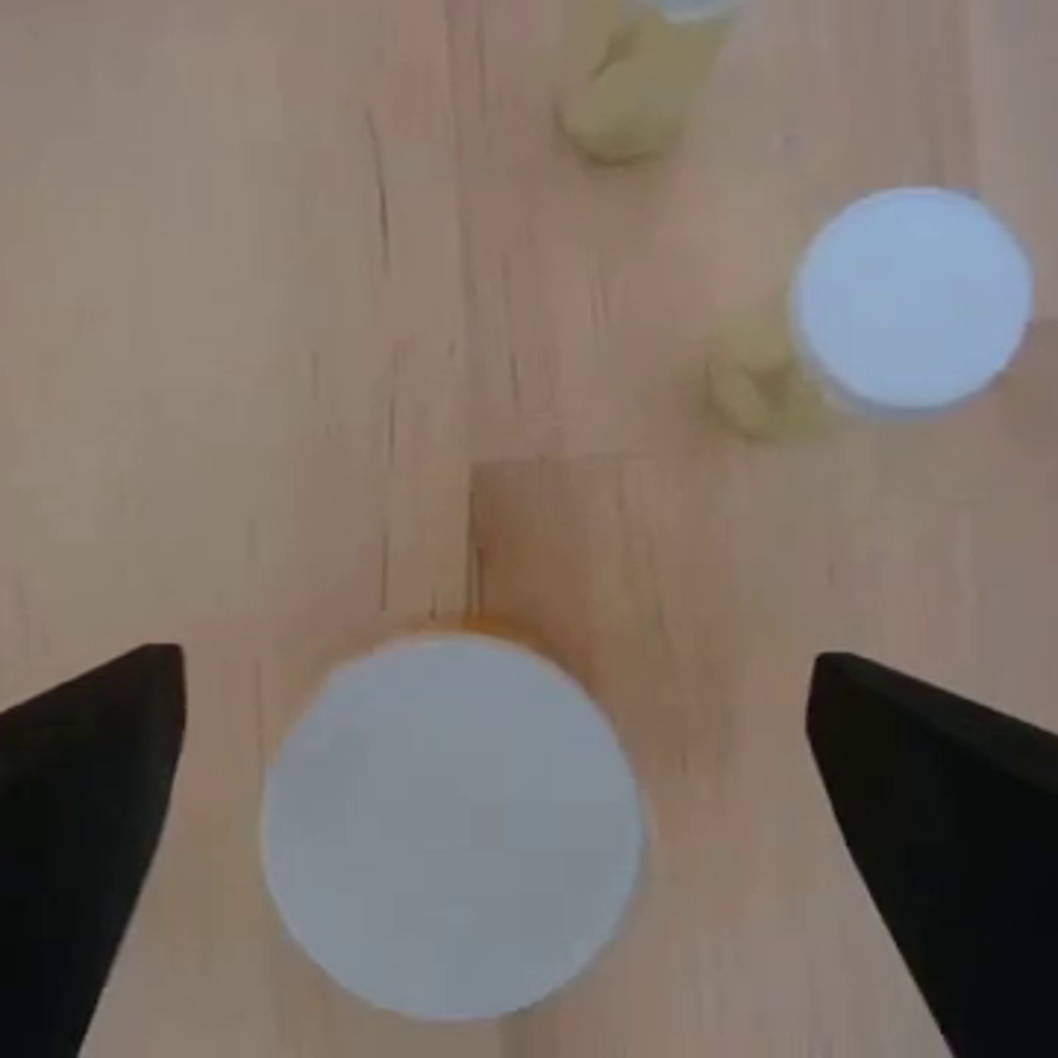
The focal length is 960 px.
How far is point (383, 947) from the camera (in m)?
0.110
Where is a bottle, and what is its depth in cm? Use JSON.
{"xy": [630, 119], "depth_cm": 16.3}
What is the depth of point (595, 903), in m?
0.109
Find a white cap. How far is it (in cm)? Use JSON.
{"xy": [909, 304], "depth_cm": 11.2}
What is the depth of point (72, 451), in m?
0.182
